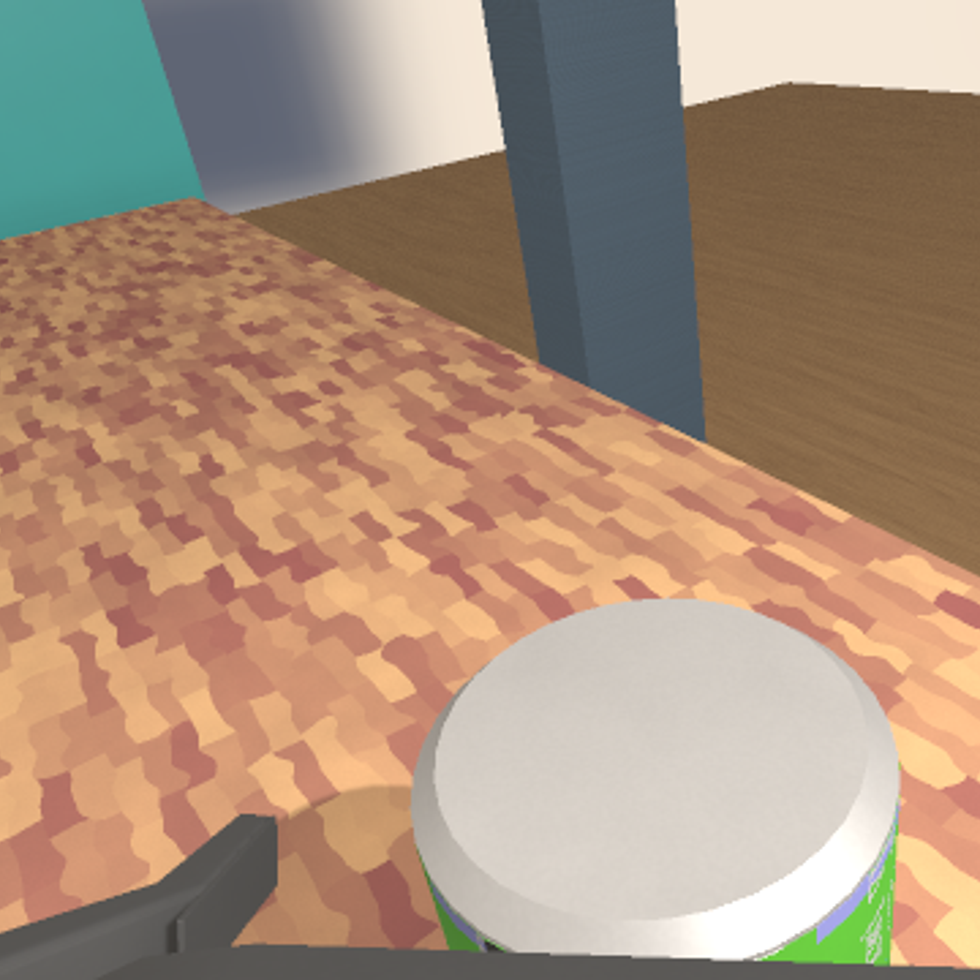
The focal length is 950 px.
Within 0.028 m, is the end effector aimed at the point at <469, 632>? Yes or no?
No.

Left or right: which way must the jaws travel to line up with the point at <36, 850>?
Left.

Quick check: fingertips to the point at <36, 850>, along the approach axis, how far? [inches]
~5.4 in.

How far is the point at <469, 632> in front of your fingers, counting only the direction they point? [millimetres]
~212 mm.

